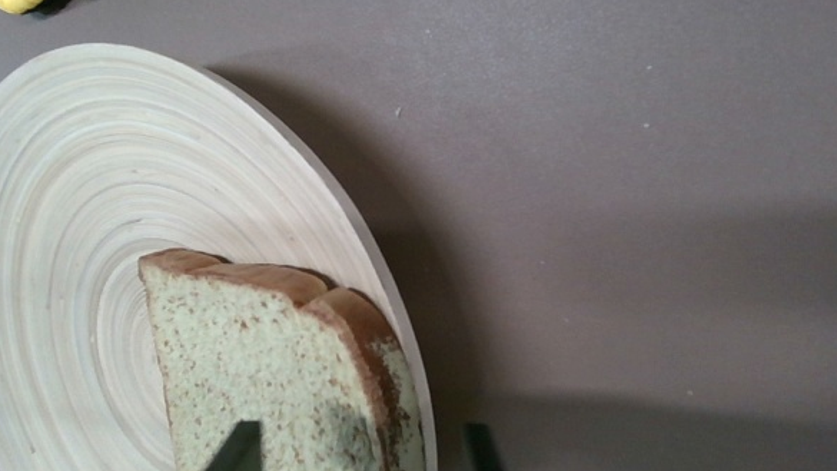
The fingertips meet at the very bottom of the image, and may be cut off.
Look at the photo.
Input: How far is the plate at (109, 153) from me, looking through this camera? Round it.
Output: about 24 cm
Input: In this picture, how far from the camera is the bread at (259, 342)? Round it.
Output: about 20 cm
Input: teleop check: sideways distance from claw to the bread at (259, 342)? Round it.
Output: left: 4 cm
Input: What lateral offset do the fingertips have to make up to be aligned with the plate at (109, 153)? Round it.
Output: left: 12 cm
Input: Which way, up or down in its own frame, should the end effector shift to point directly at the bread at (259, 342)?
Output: up
